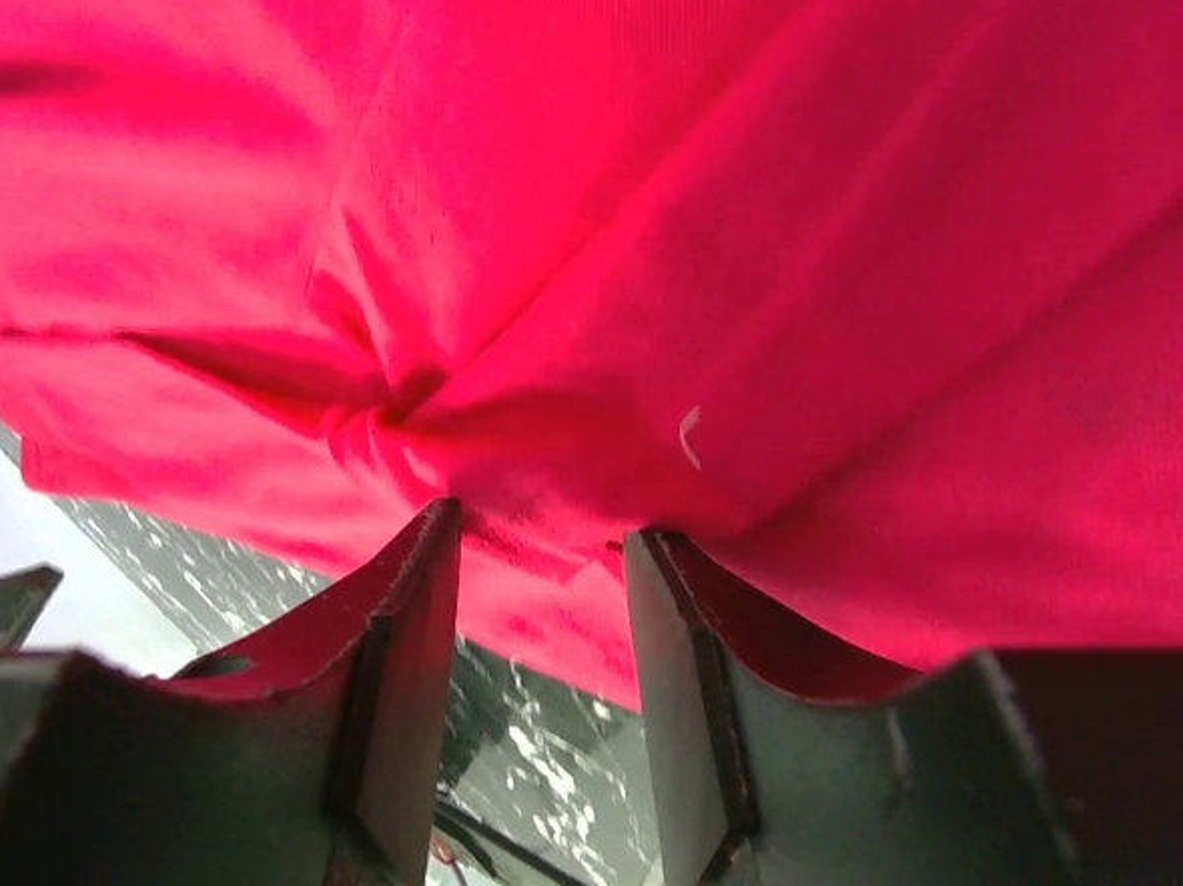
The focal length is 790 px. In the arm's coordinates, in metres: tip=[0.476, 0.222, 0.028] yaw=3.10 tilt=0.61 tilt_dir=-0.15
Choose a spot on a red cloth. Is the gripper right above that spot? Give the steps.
Red cloth: at (756, 239)
Spot straight below the gripper: (540, 515)
Offset right in the picture: about 0.027 m
Offset up in the picture: about 0.067 m
Picture right, in the arm's axes = (cos(yaw), sin(yaw)) = (cos(3.10), sin(3.10)) = (-0.999, 0.042)
Picture up, in the arm's axes = (-sin(yaw), cos(yaw)) = (-0.042, -0.999)
Move = offset right * picture right + offset up * picture up = 0.027 * (-0.999, 0.042) + 0.067 * (-0.042, -0.999) = (-0.030, -0.066) m
Target = tip + move = (0.476, 0.222) + (-0.030, -0.066) = (0.446, 0.156) m
Distance to move = sqrt((-0.030)^2 + (-0.066)^2) = 0.072 m
Lined up (within 0.02 m)? 0.072 >= 0.02, so no
